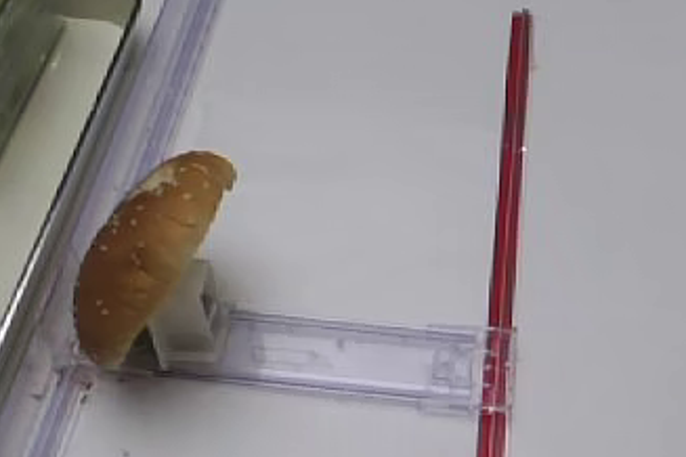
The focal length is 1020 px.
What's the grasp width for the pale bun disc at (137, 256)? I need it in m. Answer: 0.032 meters
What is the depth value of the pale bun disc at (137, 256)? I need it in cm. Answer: 34.0 centimeters
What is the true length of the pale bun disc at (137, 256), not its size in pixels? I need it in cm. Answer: 8.1 centimeters
